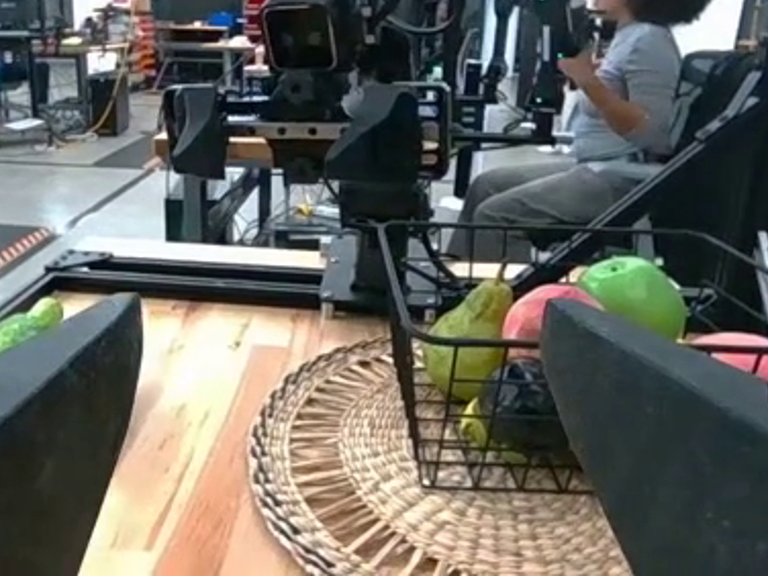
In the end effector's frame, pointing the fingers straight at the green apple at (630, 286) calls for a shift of 23 cm right and 16 cm down.
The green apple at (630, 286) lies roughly 44 cm from the fingertips.
